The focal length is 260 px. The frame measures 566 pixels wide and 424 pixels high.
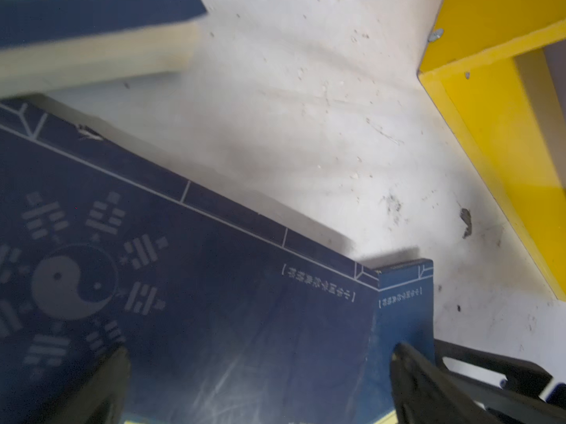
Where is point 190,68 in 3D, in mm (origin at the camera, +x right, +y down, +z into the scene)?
(-41, -59, 113)

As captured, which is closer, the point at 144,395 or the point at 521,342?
the point at 144,395

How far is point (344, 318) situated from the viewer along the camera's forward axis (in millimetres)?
142

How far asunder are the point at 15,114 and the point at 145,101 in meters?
0.041

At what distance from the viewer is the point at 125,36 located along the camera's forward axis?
0.259 ft

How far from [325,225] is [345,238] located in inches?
0.78

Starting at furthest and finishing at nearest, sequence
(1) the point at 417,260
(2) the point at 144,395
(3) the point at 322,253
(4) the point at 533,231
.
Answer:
1. (4) the point at 533,231
2. (1) the point at 417,260
3. (3) the point at 322,253
4. (2) the point at 144,395

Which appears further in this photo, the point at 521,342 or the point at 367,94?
the point at 521,342

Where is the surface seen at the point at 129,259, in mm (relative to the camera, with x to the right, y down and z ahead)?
(-55, 16, 91)

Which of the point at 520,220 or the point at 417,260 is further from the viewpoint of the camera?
the point at 520,220

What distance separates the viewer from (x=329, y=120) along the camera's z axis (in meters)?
0.162

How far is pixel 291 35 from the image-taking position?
5.64 inches

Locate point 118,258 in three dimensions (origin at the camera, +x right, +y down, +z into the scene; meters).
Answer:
(-0.058, 0.015, 0.089)

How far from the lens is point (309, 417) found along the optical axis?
128 millimetres

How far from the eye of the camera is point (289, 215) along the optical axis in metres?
0.148

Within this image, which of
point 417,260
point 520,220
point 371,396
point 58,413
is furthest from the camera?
point 520,220

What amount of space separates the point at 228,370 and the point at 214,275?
0.121 ft

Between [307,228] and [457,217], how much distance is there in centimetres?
18.3

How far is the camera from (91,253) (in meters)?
0.085

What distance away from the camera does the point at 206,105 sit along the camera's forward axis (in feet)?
0.385

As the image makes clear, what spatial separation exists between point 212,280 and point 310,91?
0.111m

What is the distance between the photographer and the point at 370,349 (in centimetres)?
15.9

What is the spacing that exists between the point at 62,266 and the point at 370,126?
0.182m
